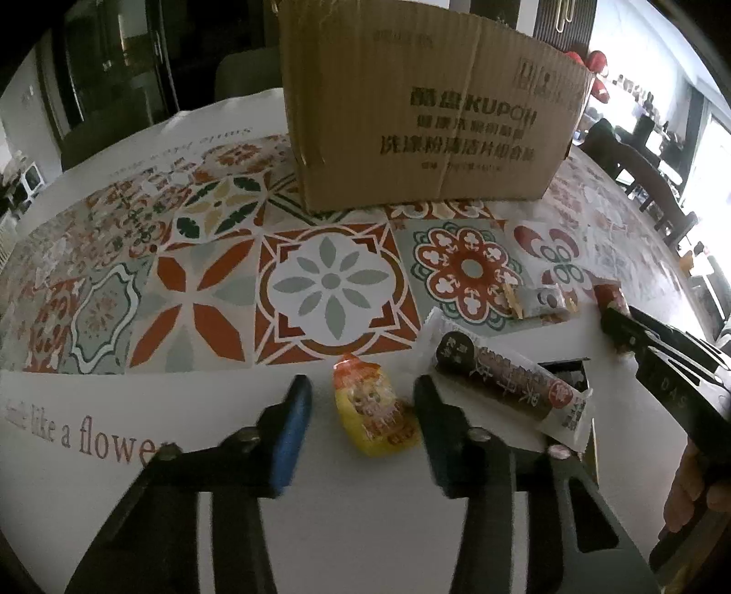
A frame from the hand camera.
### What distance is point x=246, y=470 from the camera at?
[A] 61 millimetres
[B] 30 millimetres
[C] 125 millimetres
[A] 61 millimetres

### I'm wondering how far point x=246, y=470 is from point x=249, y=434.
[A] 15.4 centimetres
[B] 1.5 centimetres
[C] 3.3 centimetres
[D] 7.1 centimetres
[B] 1.5 centimetres

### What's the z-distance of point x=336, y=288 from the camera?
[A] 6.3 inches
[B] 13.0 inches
[A] 6.3 inches

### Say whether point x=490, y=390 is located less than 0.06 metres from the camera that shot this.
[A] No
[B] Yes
[A] No

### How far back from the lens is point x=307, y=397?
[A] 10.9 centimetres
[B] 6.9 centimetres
[A] 10.9 centimetres

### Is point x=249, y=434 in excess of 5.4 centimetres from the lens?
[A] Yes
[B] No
[A] Yes

